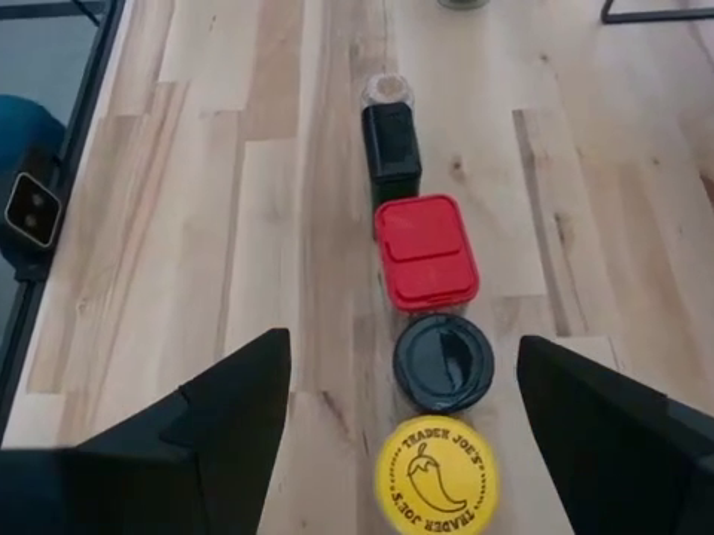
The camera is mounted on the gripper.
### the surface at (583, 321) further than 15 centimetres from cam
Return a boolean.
true

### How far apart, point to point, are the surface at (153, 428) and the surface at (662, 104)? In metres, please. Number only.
0.459

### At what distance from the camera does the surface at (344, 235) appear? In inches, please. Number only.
14.1

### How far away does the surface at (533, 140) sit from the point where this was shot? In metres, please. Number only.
0.385

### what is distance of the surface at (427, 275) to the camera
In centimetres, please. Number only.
25.2

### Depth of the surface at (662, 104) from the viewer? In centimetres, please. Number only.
39.2

